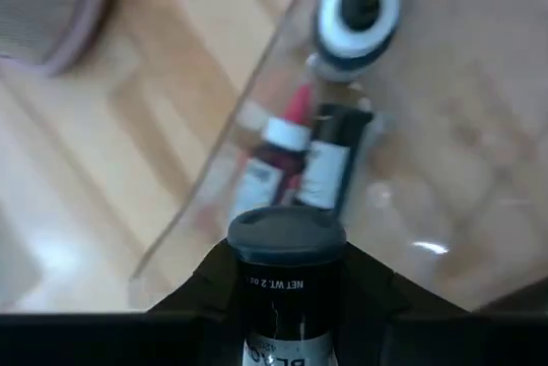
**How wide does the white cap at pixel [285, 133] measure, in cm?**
I'd estimate 1.7 centimetres.

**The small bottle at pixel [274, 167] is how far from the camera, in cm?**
The depth is 21.0 centimetres.

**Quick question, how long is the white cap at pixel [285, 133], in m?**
0.028 metres or so.

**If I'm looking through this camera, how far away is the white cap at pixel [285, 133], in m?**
About 0.205 metres from the camera.

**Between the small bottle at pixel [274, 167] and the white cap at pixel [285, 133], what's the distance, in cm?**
Somewhere around 2.2 centimetres.

